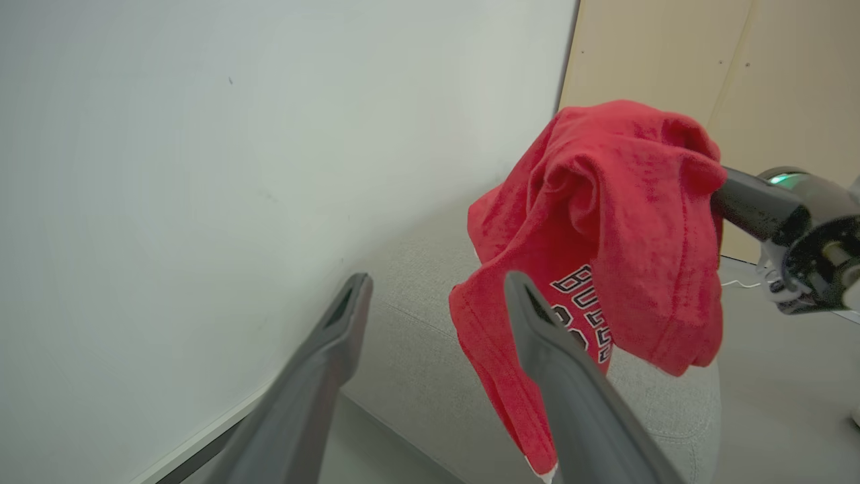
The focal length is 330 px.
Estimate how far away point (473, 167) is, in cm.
107.7
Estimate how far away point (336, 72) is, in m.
0.559
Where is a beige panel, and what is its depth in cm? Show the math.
Location: (672, 54)
Edges: (571, 46), (732, 63)
Apparent size = sqrt((732 - 571)**2 + (63 - 46)**2) = 162 px
True size ~ 54.7 cm
Distance = focal length * true size / apparent size = 330 * 54.7 / 162 = 111.4 cm
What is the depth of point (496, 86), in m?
1.024
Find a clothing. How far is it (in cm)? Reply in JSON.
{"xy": [604, 222], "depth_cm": 15.0}
